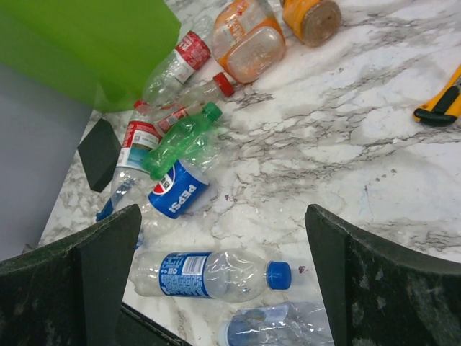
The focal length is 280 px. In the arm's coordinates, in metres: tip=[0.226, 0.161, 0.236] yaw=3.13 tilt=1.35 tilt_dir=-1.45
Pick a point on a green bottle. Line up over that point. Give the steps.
Green bottle: at (189, 127)
Going straight down, the gripper lands at: (332, 262)
Offset right in the image ≈ -0.172 m
Offset up in the image ≈ 0.212 m
Image right, in the arm's axes = (cos(yaw), sin(yaw)) = (cos(3.13), sin(3.13)) = (-1.000, 0.012)
Image up, in the arm's axes = (-sin(yaw), cos(yaw)) = (-0.012, -1.000)
Move = offset right × image right + offset up × image up = -0.172 × (-1.000, 0.012) + 0.212 × (-0.012, -1.000) = (0.169, -0.214) m
New position = tip + move = (0.226, 0.161) + (0.169, -0.214) = (0.395, -0.053) m
Length of the move = √(0.169² + (-0.214)²) = 0.273 m
Lined up before the move (within 0.02 m)? 0.273 ≥ 0.02, so no
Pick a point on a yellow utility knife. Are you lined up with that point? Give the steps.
Yellow utility knife: at (442, 111)
Going straight down, the gripper lands at: (332, 262)
Offset right in the image ≈ 0.143 m
Offset up in the image ≈ 0.137 m
Image right, in the arm's axes = (cos(yaw), sin(yaw)) = (cos(3.13), sin(3.13)) = (-1.000, 0.012)
Image up, in the arm's axes = (-sin(yaw), cos(yaw)) = (-0.012, -1.000)
Move = offset right × image right + offset up × image up = 0.143 × (-1.000, 0.012) + 0.137 × (-0.012, -1.000) = (-0.145, -0.135) m
New position = tip + move = (0.226, 0.161) + (-0.145, -0.135) = (0.081, 0.026) m
Length of the move = √((-0.145)² + (-0.135)²) = 0.198 m
Lined up (within 0.02 m)? 0.198 ≥ 0.02, so no
